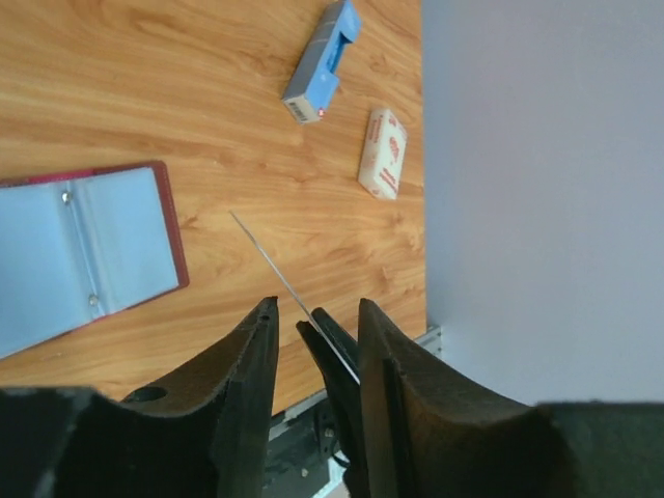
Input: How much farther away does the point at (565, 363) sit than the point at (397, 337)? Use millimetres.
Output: roughly 632 mm
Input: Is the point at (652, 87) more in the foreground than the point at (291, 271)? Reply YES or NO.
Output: NO
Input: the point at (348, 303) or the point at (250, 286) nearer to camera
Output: the point at (250, 286)
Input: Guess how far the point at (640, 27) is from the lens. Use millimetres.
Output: roughly 653 mm
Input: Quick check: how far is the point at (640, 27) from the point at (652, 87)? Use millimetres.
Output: roughly 89 mm
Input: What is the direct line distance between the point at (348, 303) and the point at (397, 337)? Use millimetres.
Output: roughly 486 mm
